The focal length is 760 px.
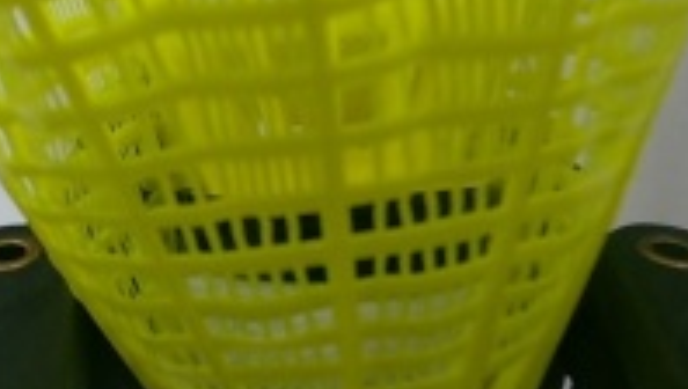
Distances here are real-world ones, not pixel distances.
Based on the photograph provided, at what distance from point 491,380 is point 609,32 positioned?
35 mm

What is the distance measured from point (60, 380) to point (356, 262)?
27mm

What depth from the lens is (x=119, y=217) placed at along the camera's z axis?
0.061 meters

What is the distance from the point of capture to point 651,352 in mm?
73

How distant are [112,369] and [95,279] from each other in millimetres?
18

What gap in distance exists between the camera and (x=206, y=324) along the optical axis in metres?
0.066

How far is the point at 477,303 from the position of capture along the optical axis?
0.219 ft

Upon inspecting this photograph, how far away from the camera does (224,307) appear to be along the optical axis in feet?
0.213

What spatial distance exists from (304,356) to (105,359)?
0.027 metres

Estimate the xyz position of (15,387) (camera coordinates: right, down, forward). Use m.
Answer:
(-0.028, 0.016, 0.061)

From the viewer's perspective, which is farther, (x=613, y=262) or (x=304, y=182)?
(x=613, y=262)

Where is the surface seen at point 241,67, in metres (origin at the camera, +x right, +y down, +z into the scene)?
(-0.007, -0.009, 0.053)

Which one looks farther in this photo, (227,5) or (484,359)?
(484,359)

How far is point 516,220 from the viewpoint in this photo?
0.064 meters

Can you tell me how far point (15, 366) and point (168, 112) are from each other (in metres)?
0.028

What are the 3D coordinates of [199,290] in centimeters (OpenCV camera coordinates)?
(-1.3, 0.8, 6.5)

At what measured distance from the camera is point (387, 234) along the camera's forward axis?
0.061 metres

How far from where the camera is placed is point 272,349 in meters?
0.067

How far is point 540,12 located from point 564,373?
0.051 m

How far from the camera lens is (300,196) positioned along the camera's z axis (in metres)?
0.059

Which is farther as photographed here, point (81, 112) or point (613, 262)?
point (613, 262)
